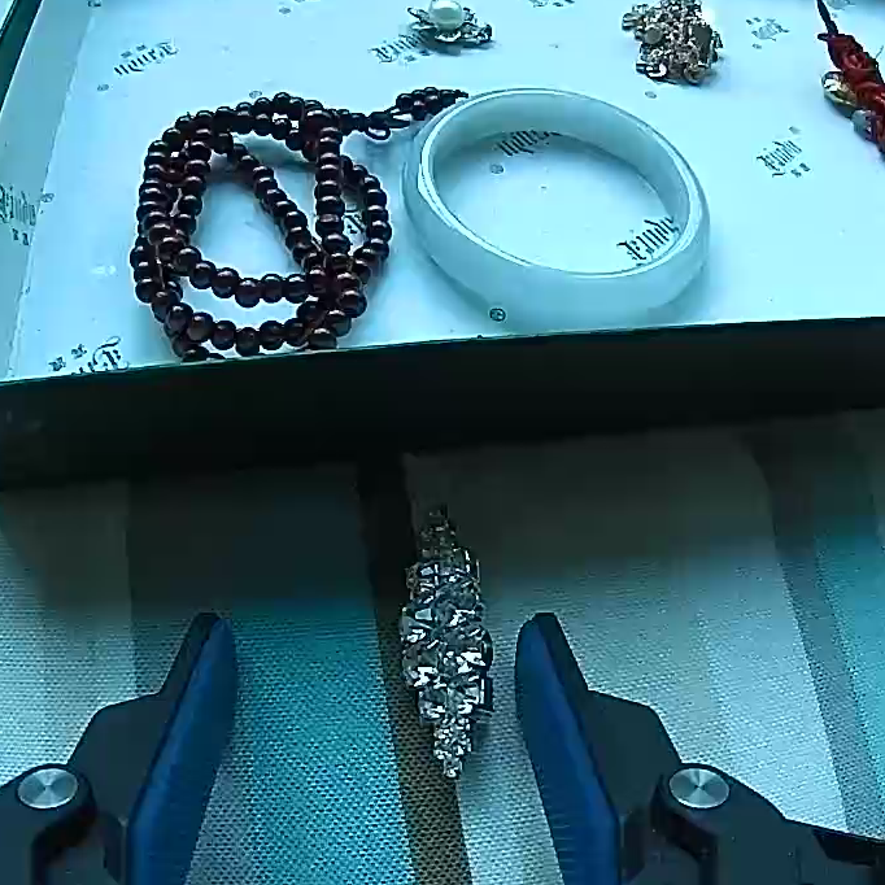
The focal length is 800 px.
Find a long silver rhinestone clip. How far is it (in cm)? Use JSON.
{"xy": [445, 646], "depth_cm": 12.3}
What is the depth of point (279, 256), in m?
0.165
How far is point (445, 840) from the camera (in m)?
0.114
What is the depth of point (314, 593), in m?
0.132
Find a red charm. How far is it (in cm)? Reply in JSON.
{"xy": [857, 66], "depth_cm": 19.3}
